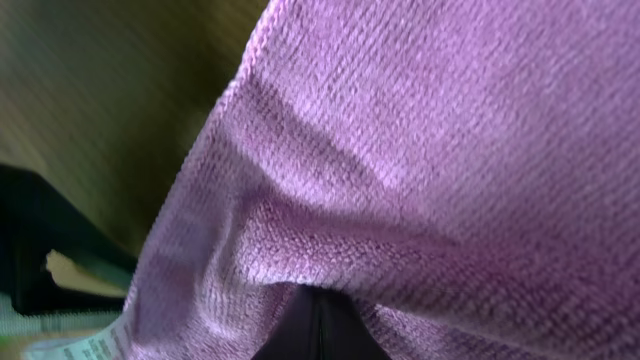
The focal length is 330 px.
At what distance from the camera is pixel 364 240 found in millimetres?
90

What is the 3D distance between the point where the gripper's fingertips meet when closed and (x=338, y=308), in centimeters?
2.5

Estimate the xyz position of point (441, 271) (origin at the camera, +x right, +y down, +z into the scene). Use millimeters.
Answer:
(32, 24, 83)

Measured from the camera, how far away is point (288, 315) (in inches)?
2.70

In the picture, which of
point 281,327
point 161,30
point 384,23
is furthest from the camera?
point 161,30

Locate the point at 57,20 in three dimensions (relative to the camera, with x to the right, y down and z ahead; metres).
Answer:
(-0.102, -0.062, 0.127)

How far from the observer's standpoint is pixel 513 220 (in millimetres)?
83

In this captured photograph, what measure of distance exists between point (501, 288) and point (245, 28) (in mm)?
98

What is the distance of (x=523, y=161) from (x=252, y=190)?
0.076 m

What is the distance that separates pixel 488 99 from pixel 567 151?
22 mm

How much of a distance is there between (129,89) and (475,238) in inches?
4.90

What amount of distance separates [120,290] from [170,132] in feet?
0.224

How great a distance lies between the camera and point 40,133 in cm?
14.5

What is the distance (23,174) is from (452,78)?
0.153 metres

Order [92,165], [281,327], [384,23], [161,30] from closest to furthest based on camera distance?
1. [281,327]
2. [384,23]
3. [161,30]
4. [92,165]

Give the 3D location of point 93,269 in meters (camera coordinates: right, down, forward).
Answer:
(-0.083, 0.034, 0.120)

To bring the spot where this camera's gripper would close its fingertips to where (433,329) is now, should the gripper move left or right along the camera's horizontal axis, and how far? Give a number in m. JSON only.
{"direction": "right", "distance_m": 0.032}

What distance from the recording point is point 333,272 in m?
0.088

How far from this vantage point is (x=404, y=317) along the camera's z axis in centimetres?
9.0

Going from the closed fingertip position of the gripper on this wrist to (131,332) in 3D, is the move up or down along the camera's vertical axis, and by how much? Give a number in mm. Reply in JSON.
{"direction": "down", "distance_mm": 23}

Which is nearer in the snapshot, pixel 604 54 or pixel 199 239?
pixel 604 54

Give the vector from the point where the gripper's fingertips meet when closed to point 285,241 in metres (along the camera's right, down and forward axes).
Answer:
(-0.009, -0.016, 0.001)

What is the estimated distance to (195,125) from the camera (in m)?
0.107

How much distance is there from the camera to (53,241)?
0.114m

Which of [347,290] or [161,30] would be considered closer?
[347,290]

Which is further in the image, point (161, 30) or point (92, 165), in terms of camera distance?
point (92, 165)

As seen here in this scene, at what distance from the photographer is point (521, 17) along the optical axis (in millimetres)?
76
